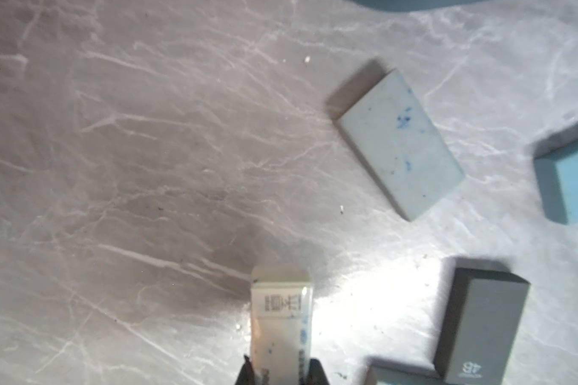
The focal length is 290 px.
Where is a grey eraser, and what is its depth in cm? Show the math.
Position in the image: (486, 300)
Edges: (467, 384), (494, 271)
Apparent size = sqrt((494 - 467)^2 + (384 - 271)^2) = 116 px
True size: about 4.6 cm
Depth = focal length * true size / apparent size = 290 * 4.6 / 116 = 11.5 cm
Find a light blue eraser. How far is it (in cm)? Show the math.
Position in the image: (386, 125)
Edges: (366, 94), (438, 200)
Apparent size = sqrt((438 - 366)^2 + (200 - 94)^2) = 128 px
True size: about 4.4 cm
Depth = focal length * true size / apparent size = 290 * 4.4 / 128 = 10.0 cm
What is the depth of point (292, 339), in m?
0.080
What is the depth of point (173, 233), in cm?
11.3
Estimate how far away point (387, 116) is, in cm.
9.6
